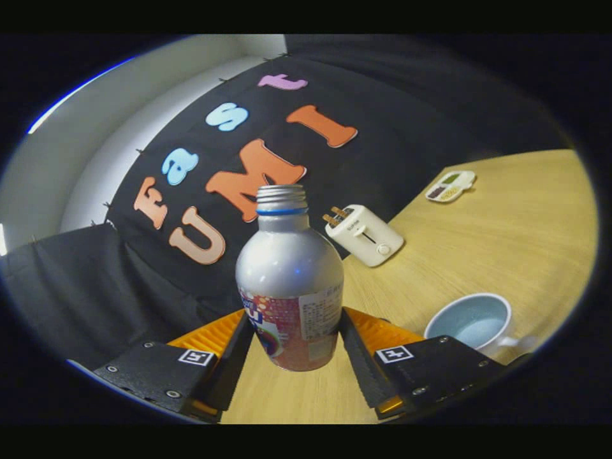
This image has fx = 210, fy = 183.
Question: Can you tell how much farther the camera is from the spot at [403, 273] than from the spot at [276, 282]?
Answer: 32.3 centimetres.

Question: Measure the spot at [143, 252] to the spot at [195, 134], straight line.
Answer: 92.0 centimetres.

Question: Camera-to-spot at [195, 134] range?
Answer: 86.1 centimetres.

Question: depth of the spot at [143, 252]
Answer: 106.7 centimetres.

